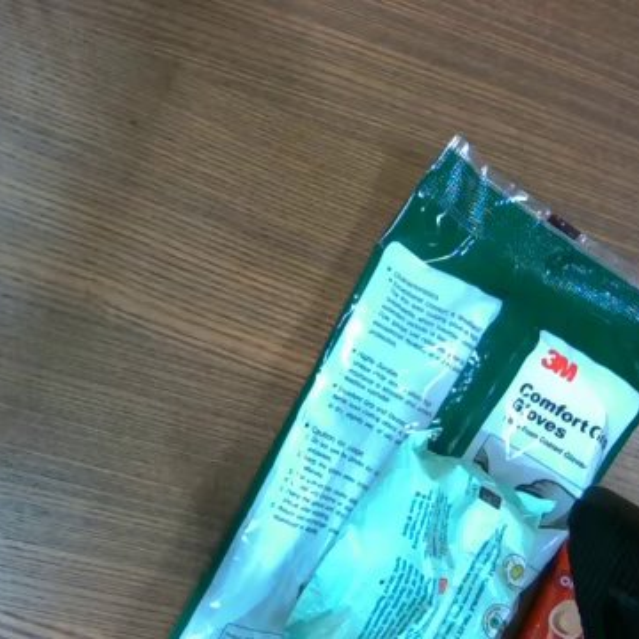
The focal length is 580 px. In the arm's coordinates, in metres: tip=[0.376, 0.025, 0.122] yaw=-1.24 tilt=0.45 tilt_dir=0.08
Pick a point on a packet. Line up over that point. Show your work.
Packet: at (419, 577)
Where the gripper would land: (225, 397)
Offset right in the picture ~ 0.065 m
Offset up in the picture ~ -0.056 m
Picture right, in the arm's axes = (cos(yaw), sin(yaw)) = (cos(-1.24), sin(-1.24)) = (0.325, -0.946)
Picture up, in the arm's axes = (-sin(yaw), cos(yaw)) = (0.946, 0.325)
Move = offset right * picture right + offset up * picture up = 0.065 * (0.325, -0.946) + (-0.056) * (0.946, 0.325) = (-0.032, -0.080) m
Target = tip + move = (0.376, 0.025) + (-0.032, -0.080) = (0.344, -0.055) m
Distance to move = sqrt((-0.032)**2 + (-0.080)**2) = 0.086 m
Lined up before the move (within 0.02 m)? 0.086 >= 0.02, so no
